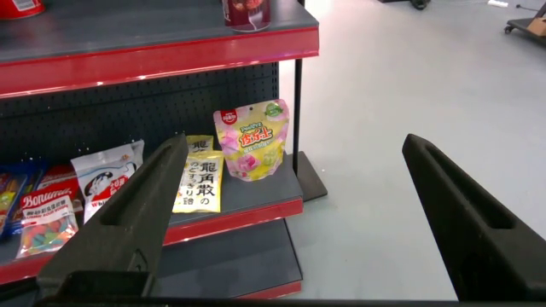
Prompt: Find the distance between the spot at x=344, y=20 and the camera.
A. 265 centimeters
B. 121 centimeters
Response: A.

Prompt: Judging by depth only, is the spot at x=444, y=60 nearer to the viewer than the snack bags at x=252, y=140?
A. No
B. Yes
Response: A.

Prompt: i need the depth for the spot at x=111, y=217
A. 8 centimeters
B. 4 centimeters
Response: A.

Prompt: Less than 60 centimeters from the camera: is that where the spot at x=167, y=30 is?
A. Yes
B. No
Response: A.

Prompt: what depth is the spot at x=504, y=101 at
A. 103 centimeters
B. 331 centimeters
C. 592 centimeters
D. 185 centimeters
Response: D.

